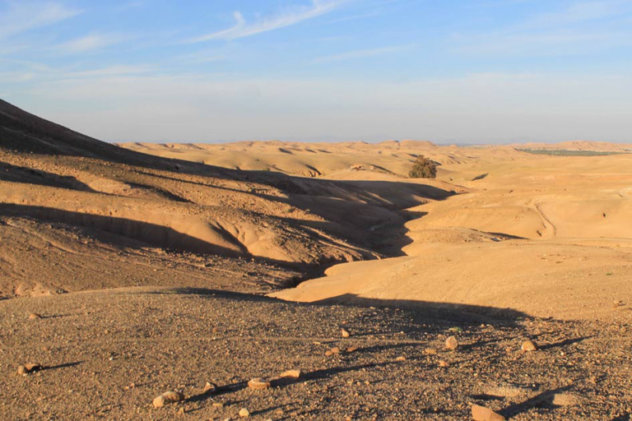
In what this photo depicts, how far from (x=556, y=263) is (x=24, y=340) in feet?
38.9

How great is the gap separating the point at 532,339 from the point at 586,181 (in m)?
39.1

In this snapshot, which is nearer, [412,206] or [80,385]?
[80,385]

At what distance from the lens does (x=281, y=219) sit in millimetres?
24047

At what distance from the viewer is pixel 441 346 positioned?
25.7ft

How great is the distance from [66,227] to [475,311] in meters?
13.1

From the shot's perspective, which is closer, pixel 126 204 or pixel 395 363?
pixel 395 363

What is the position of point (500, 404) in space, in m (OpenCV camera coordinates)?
(1.82, 1.92, 5.53)

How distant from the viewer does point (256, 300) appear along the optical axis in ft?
39.7

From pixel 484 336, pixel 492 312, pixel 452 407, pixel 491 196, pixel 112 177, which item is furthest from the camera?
pixel 491 196

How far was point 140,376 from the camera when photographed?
6.48 metres

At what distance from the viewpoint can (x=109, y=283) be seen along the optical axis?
620 inches

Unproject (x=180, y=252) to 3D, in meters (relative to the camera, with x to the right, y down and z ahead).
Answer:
(-4.69, 1.47, 19.45)

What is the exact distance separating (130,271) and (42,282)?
2389 mm

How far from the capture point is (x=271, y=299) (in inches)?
520

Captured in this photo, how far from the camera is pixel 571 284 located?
12062mm

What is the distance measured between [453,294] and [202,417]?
912 cm

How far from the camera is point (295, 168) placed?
259ft

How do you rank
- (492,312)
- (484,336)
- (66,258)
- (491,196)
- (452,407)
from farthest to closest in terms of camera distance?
1. (491,196)
2. (66,258)
3. (492,312)
4. (484,336)
5. (452,407)

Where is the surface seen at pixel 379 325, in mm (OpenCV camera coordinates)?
(1058, 1905, 9328)

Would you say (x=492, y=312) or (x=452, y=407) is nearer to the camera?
(x=452, y=407)

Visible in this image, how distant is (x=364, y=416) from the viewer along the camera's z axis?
5242mm

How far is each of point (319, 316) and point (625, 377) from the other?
4.85 m
